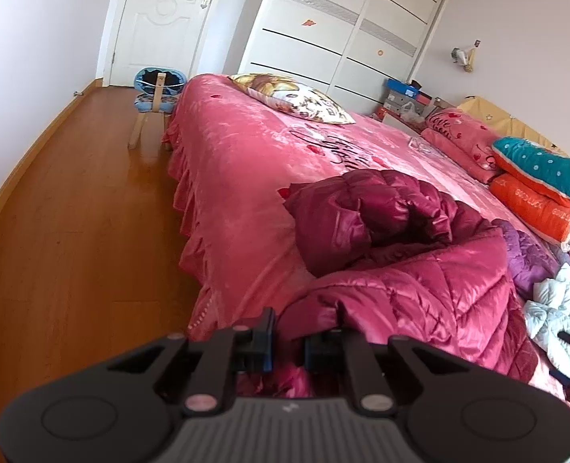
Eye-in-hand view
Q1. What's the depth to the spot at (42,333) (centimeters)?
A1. 54.3 cm

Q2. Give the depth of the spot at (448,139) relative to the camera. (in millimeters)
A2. 1585 mm

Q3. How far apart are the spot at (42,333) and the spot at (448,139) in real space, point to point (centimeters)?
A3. 212.1 cm

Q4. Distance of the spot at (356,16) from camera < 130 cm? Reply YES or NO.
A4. NO

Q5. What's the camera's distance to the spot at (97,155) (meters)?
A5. 1.226 m

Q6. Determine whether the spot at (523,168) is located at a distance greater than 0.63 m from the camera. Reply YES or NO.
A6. YES

